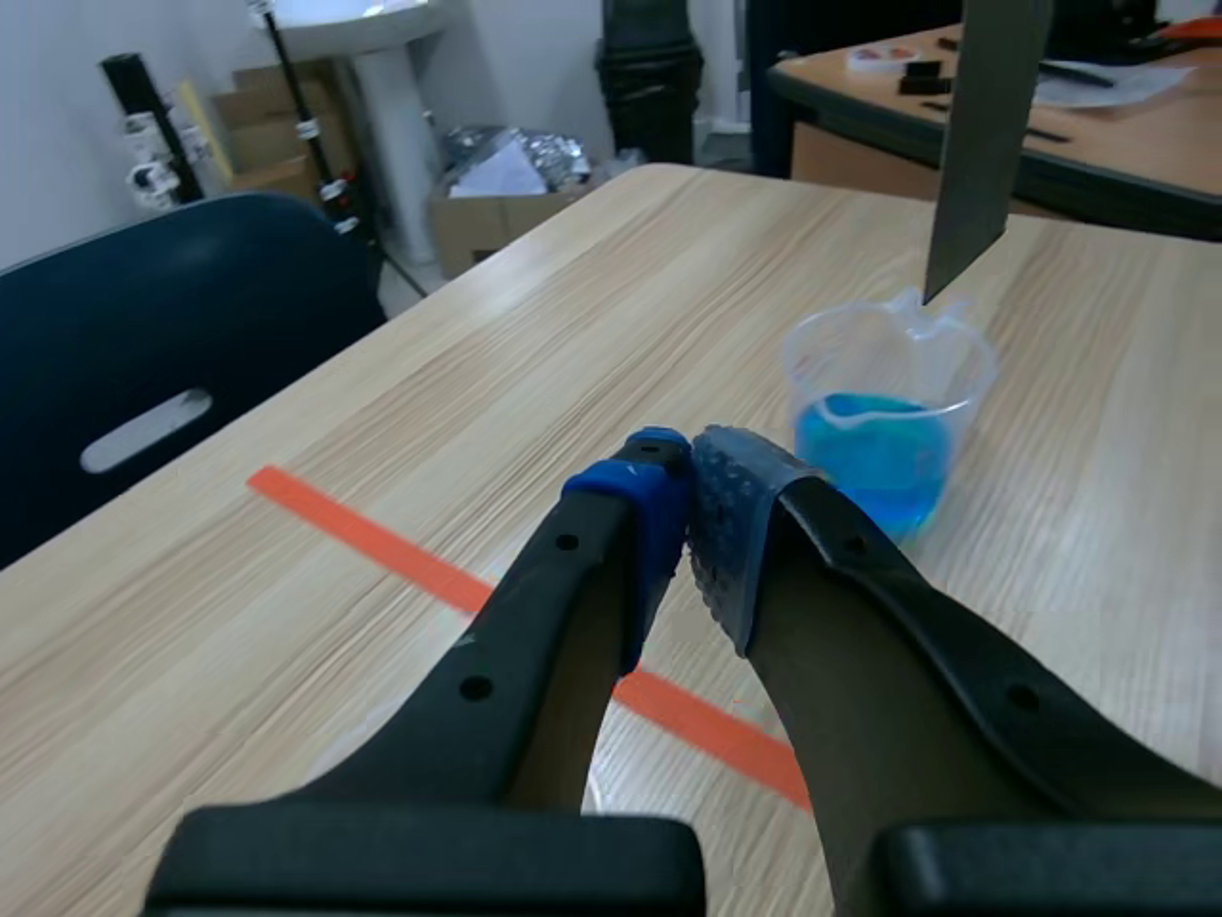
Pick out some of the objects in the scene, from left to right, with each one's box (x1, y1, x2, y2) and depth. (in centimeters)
1. dark blue plastic chair: [0, 195, 386, 567], 66.1 cm
2. cardboard box: [214, 82, 355, 174], 218.3 cm
3. cardboard box: [229, 157, 321, 206], 207.4 cm
4. cardboard box: [233, 59, 361, 160], 222.1 cm
5. orange tape strip: [248, 466, 810, 810], 29.2 cm
6. black tripod: [248, 0, 428, 298], 188.1 cm
7. white pedestal sink: [275, 0, 445, 264], 204.9 cm
8. cardboard box: [430, 185, 588, 279], 220.8 cm
9. white paper sheet: [449, 139, 548, 199], 217.4 cm
10. black trash bin: [596, 0, 705, 164], 217.2 cm
11. clear plastic beaker: [783, 288, 997, 539], 37.7 cm
12. white paper sheet: [1033, 61, 1191, 109], 75.6 cm

